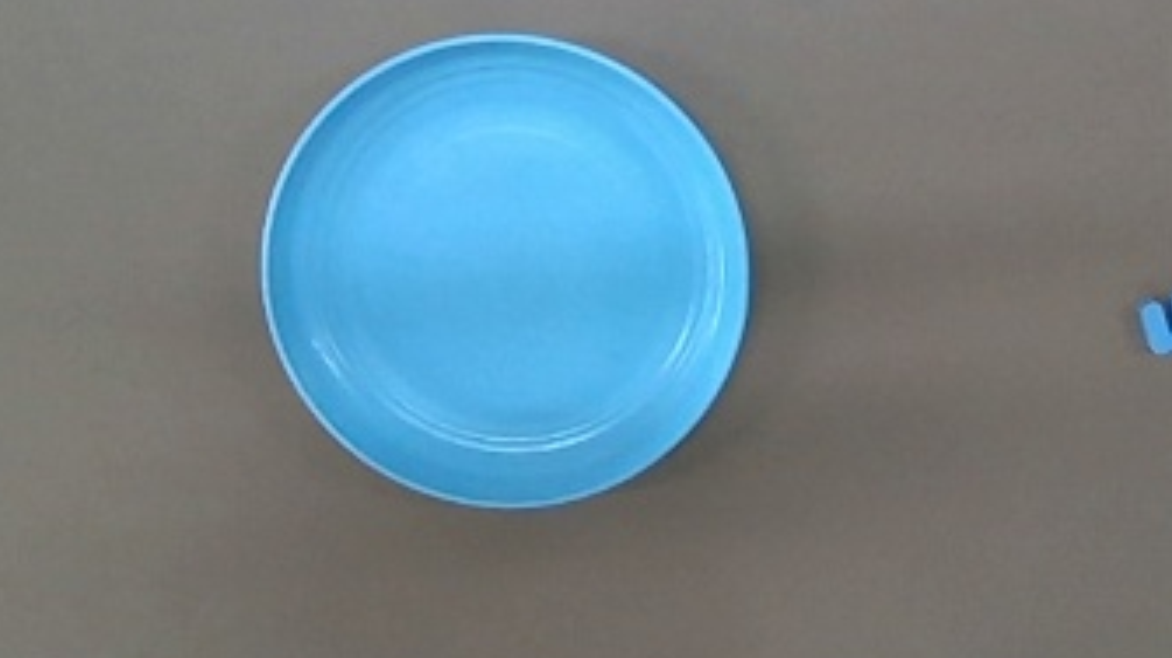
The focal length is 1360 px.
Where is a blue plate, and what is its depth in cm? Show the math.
Location: (502, 267)
Opposite edges: (264, 271), (746, 271)
Apparent size = 746 − 264 = 482 px
Actual size ≈ 19.7 cm
Depth = focal length × actual size / apparent size = 1360 × 19.7 / 482 = 55.6 cm
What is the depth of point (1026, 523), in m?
0.60
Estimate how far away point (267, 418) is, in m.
0.59
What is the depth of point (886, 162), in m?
0.57
